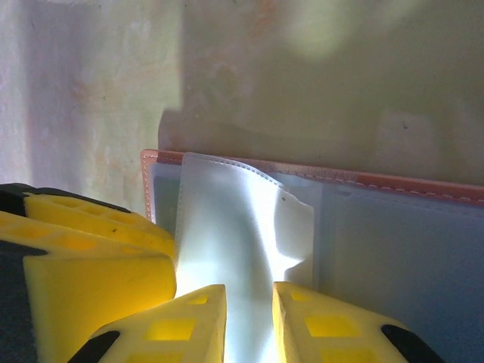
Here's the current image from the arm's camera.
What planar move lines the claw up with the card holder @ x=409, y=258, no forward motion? right by 3.8 centimeters / up by 2.6 centimeters
